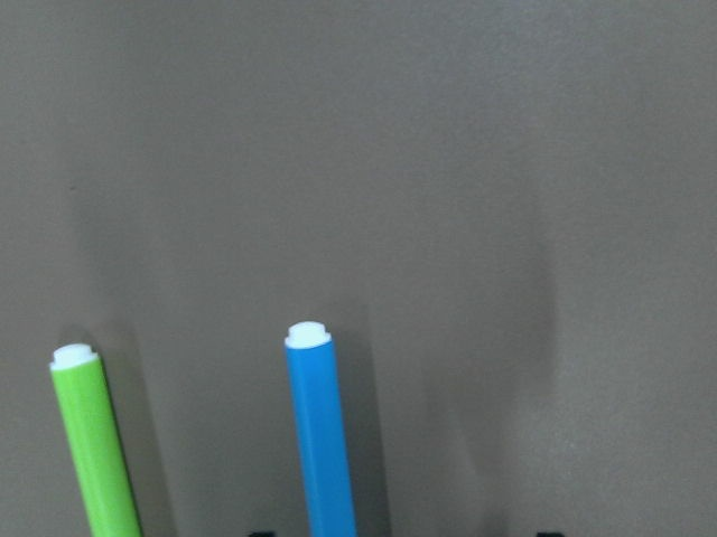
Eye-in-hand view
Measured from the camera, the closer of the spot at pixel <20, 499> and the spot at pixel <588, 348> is the spot at pixel <588, 348>.
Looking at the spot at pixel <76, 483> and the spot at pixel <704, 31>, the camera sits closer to the spot at pixel <704, 31>.
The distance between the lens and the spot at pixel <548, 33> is 15.8 centimetres.
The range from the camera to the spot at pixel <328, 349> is 16.6 centimetres.
